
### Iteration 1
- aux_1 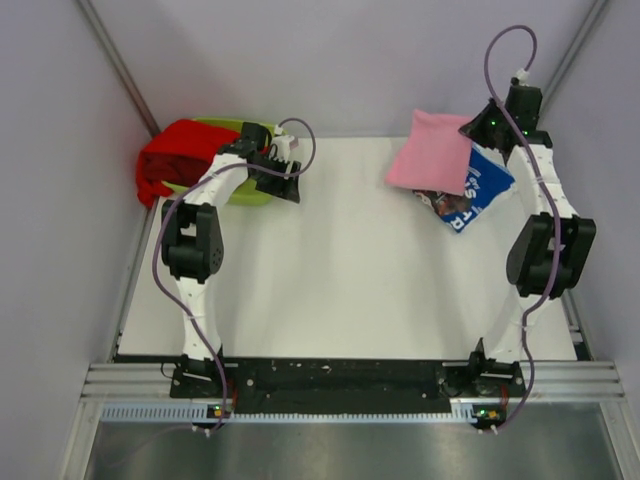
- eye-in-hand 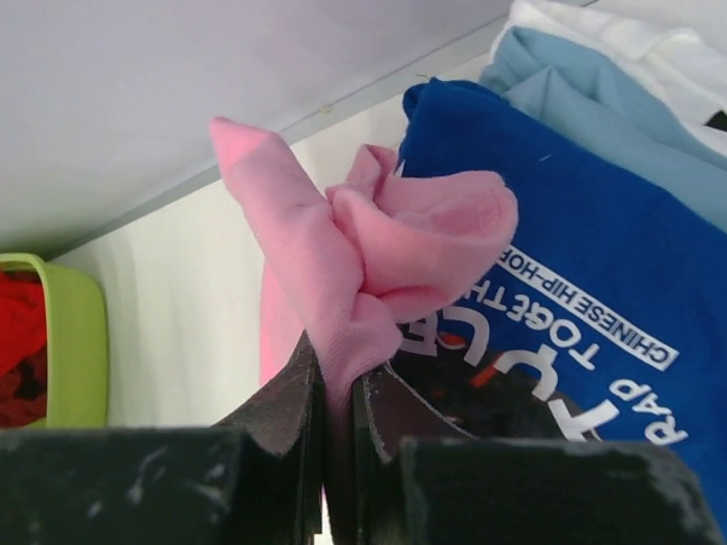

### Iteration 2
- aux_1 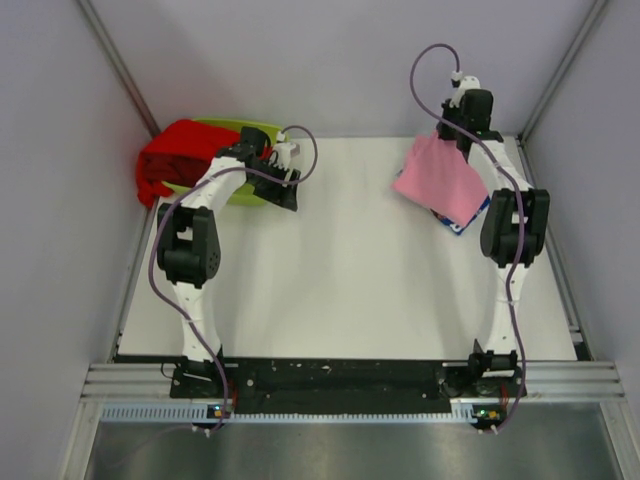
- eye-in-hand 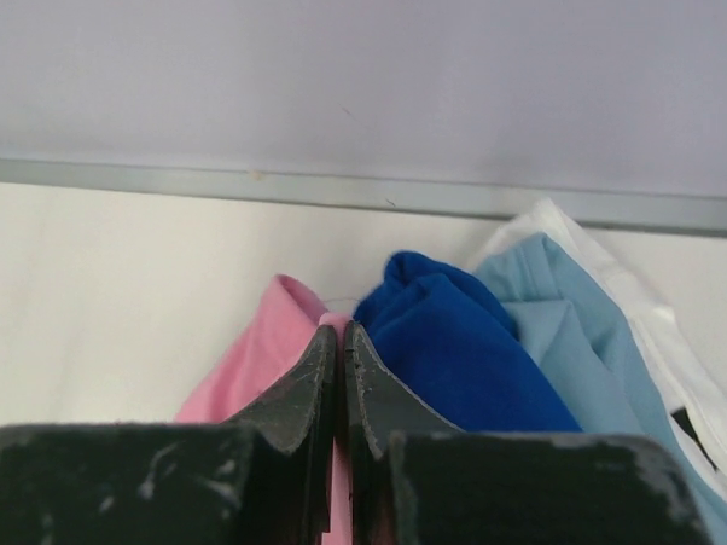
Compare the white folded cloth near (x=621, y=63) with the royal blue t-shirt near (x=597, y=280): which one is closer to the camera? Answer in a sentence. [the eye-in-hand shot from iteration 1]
Depth-wise, of the white folded cloth near (x=621, y=63) and the royal blue t-shirt near (x=597, y=280), the nearer is the royal blue t-shirt.
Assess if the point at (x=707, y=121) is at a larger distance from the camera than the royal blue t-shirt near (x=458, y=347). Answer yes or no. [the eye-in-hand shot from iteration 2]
Yes.
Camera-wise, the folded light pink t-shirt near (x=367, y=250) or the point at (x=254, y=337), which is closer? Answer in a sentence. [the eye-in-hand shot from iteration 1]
In the depth comparison of the folded light pink t-shirt near (x=367, y=250) and the point at (x=254, y=337), the closer one is the folded light pink t-shirt near (x=367, y=250).
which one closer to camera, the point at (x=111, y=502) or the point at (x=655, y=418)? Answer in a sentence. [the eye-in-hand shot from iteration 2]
Comparing the point at (x=111, y=502) with the point at (x=655, y=418), the nearer to the camera is the point at (x=111, y=502).
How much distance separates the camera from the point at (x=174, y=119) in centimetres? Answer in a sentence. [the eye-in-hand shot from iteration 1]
The camera sees the point at (x=174, y=119) at a depth of 39.6 centimetres.
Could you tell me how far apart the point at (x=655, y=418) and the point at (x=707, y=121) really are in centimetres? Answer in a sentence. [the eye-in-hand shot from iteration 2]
In the real scene, the point at (x=655, y=418) and the point at (x=707, y=121) are separated by 14.1 centimetres, point to point.
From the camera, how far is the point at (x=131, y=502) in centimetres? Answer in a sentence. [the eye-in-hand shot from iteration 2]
As far as I can tell, the point at (x=131, y=502) is 3.0 centimetres from the camera.
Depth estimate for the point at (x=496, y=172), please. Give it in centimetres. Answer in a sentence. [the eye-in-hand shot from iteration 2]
The point at (x=496, y=172) lies at roughly 29.6 centimetres from the camera.
